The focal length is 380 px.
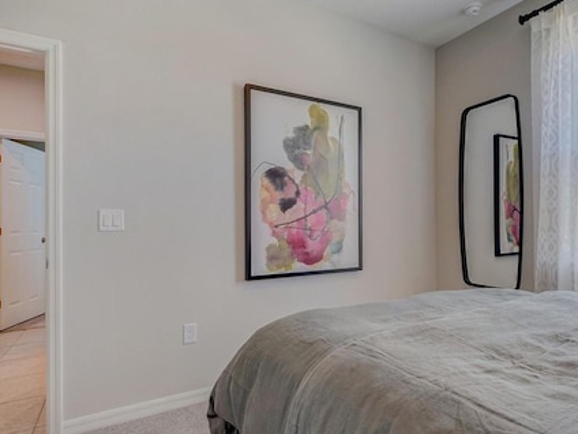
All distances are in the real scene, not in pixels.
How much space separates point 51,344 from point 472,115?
3.17m

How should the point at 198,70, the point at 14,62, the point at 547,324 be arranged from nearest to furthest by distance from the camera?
1. the point at 547,324
2. the point at 198,70
3. the point at 14,62

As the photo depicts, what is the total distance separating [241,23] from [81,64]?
3.30 feet

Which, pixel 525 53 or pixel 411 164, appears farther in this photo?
pixel 411 164

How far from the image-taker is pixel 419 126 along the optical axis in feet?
10.7

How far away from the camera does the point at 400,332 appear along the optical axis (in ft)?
3.62

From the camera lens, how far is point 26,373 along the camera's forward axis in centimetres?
294

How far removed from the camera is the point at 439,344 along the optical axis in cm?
101

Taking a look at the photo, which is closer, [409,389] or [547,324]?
[409,389]

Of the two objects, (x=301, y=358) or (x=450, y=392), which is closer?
(x=450, y=392)

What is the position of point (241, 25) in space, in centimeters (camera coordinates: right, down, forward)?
(-29, -125, 255)

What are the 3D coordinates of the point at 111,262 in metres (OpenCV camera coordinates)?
(-0.95, 0.25, 2.17)

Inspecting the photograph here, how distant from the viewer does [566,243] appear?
2.17 metres

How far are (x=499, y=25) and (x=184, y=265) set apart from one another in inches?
111

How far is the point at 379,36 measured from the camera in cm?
309

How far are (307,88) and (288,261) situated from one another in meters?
1.24

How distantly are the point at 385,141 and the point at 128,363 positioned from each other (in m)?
2.38

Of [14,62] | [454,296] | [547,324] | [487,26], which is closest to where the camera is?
[547,324]

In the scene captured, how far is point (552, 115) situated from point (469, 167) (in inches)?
30.2

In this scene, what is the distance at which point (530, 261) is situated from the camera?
251 cm

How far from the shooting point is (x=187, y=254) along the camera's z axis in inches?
92.9

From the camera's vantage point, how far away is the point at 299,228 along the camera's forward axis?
266 centimetres

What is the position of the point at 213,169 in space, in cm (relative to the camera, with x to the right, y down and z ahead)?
(-46, -29, 244)
